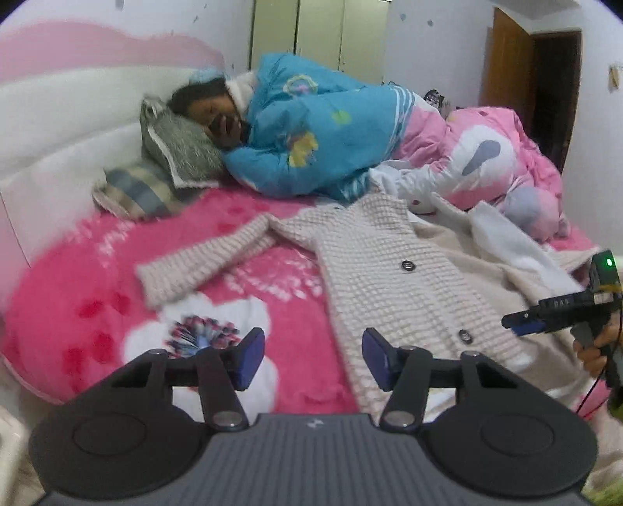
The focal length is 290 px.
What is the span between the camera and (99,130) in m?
0.568

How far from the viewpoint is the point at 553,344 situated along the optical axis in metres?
0.362

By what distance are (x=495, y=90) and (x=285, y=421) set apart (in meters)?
3.178

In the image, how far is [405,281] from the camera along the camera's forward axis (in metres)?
0.485

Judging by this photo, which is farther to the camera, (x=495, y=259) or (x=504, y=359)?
(x=495, y=259)

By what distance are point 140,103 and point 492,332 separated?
107.8cm

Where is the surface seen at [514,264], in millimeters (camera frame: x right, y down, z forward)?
(469, -15, 540)

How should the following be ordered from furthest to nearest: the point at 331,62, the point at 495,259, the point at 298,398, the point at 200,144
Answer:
the point at 331,62 > the point at 200,144 > the point at 495,259 > the point at 298,398

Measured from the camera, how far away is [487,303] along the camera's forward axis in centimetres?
45.3

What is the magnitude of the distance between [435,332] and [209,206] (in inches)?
22.98

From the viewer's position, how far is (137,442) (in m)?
0.048

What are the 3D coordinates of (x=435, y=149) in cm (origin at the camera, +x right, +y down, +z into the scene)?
(37.7, -35.4, 74.5)

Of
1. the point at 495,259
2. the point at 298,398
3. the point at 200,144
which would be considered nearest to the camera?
the point at 298,398

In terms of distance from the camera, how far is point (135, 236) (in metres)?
0.548

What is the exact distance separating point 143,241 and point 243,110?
53.4 cm

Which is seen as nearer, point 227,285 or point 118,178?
point 227,285

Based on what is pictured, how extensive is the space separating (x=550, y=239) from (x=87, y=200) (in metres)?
1.412

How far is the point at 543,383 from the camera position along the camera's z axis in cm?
31.6

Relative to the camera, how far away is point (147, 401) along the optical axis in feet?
0.205

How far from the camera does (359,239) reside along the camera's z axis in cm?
57.9

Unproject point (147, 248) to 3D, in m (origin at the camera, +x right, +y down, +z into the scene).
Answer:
(-0.313, -0.045, 0.522)

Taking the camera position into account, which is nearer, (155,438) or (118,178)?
(155,438)

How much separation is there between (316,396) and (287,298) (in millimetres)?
174
